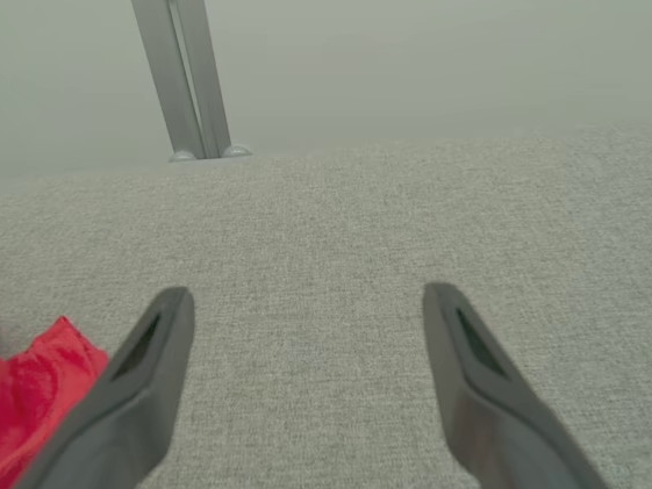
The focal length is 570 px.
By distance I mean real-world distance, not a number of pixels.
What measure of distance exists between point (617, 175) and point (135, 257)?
0.274 metres

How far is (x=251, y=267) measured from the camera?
0.284 metres

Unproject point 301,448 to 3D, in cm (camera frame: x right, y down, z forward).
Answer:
(-0.8, 7.2, 19.9)

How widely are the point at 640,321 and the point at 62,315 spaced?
0.797 feet

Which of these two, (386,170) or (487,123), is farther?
(487,123)

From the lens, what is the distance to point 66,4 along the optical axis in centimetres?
60.5

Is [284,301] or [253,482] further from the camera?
[284,301]

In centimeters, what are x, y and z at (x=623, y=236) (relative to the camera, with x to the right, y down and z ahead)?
(14.4, -0.4, 28.7)

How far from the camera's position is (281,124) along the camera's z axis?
2.266ft

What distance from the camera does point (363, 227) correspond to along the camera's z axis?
30.9 cm

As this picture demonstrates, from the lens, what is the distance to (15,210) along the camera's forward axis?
1.182 ft

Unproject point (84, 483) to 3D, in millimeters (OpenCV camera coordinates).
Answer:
(-29, 29, 68)

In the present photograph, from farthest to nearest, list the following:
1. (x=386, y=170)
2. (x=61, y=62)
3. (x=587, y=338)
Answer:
(x=61, y=62) > (x=386, y=170) > (x=587, y=338)

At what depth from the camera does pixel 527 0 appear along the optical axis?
0.614 m

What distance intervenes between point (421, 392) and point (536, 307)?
6.9 cm

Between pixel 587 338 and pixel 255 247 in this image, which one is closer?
pixel 587 338

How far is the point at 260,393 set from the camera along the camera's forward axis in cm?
22.0

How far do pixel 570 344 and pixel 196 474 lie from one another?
15.0 cm

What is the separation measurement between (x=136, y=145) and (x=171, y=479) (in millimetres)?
579

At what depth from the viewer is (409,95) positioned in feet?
2.199

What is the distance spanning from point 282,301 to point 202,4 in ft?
1.523

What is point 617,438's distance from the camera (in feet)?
0.643

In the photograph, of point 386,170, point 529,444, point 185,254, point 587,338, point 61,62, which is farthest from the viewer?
point 61,62
